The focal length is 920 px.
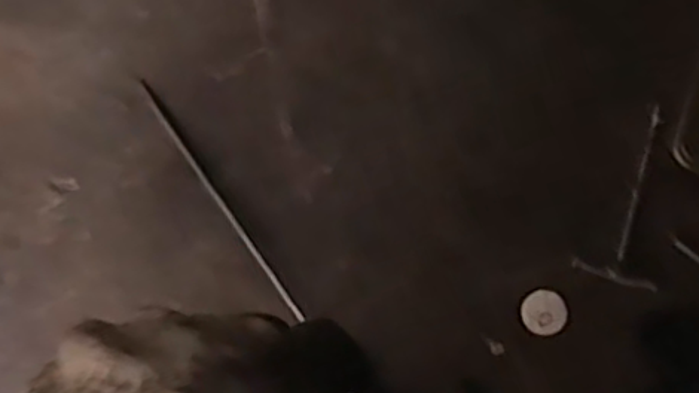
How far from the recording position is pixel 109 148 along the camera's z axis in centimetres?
78.6

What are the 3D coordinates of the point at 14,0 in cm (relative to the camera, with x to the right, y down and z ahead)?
(-30.2, -17.6, 82.7)

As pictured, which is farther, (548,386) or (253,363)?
(548,386)

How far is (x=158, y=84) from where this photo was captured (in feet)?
2.643

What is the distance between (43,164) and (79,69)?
0.091 meters

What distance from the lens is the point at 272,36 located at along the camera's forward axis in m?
0.818

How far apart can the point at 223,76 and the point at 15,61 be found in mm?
186

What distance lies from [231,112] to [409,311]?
0.230 metres

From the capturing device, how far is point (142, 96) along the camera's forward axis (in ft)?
2.629

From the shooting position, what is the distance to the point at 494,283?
2.494ft

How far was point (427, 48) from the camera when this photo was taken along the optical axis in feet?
2.668

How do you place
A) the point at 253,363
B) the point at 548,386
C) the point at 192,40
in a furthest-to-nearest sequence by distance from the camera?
the point at 192,40 → the point at 548,386 → the point at 253,363

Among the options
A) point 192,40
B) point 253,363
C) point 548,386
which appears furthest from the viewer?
point 192,40

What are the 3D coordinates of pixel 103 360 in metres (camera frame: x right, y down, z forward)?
(-0.072, 0.048, 0.266)

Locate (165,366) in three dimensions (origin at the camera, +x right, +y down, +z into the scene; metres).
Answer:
(-0.053, 0.049, 0.263)

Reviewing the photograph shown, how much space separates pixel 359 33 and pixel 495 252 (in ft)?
0.757

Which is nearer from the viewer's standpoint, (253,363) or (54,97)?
(253,363)

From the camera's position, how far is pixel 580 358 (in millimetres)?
737

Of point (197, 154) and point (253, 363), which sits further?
point (197, 154)

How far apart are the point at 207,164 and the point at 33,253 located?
0.163 meters

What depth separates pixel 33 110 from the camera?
80.1 cm

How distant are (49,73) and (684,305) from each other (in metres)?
0.571

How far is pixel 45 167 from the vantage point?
0.785 m
